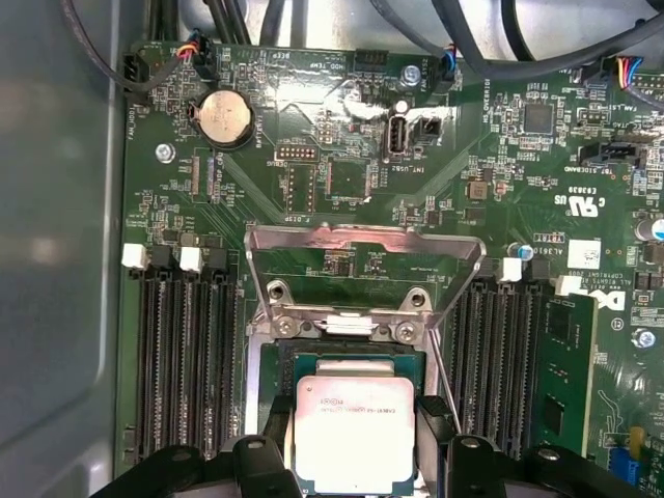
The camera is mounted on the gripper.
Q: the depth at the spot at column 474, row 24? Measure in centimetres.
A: 17.4 cm
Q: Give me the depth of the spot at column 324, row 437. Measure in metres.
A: 0.150 m
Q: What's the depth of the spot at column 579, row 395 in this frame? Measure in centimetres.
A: 13.6 cm
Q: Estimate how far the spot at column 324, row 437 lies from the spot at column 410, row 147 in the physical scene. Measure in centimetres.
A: 11.5 cm
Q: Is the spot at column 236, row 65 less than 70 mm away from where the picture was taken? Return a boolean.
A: false
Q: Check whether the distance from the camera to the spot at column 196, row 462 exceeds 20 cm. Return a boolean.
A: false
